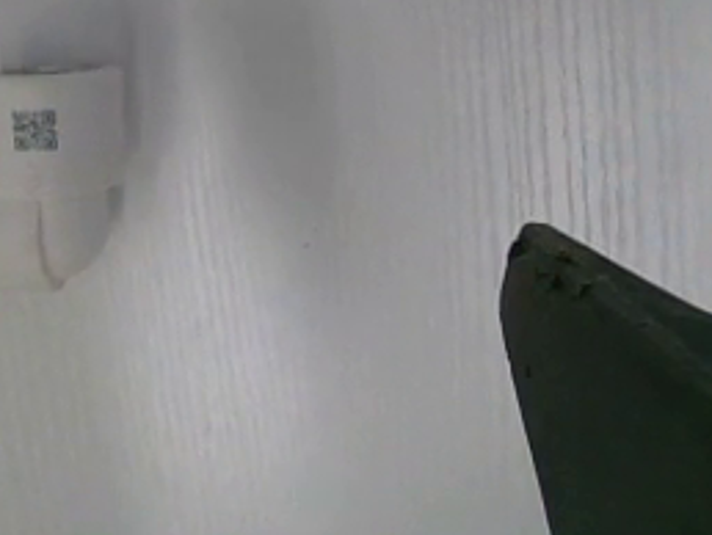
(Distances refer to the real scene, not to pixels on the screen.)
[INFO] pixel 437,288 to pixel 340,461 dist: 2.2 inches
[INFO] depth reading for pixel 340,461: 12.1 inches
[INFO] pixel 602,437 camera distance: 4.7 inches
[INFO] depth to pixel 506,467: 12.2 inches
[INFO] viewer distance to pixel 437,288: 11.7 inches
